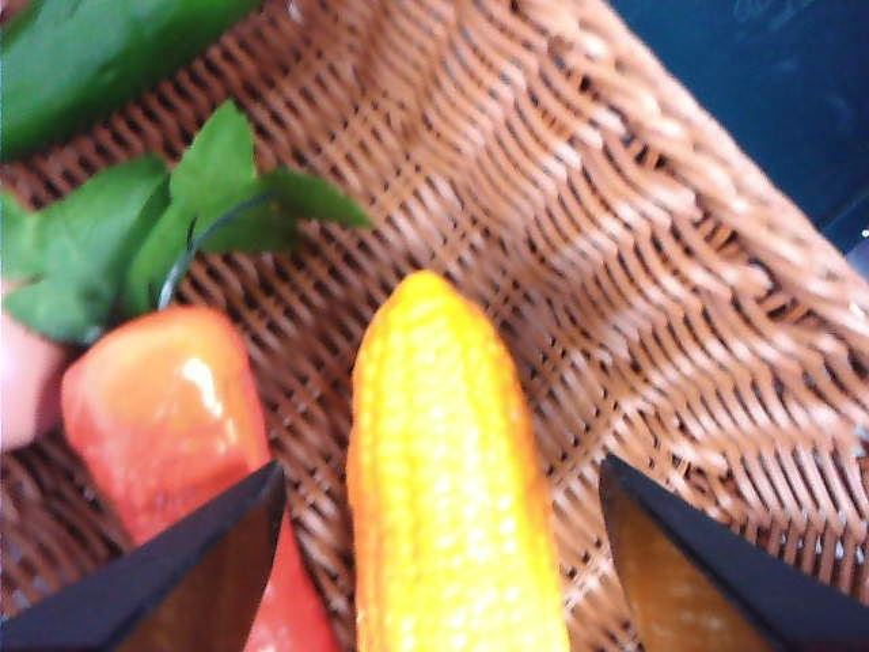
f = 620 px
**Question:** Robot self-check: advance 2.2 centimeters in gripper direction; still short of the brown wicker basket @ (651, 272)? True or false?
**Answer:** True

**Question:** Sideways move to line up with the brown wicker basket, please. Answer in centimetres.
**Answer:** Right 4.8 centimeters

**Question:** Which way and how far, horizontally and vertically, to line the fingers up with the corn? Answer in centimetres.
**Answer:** Right 0.1 centimeters / down 0.5 centimeters

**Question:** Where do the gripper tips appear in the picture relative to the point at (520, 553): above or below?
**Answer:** Above

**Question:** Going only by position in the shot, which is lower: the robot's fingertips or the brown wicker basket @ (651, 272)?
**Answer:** The robot's fingertips

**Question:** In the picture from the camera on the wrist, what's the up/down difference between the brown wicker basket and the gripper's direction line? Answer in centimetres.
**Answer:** Up 3.2 centimeters

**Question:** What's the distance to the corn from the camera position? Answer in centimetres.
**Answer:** Approx. 12.7 centimeters

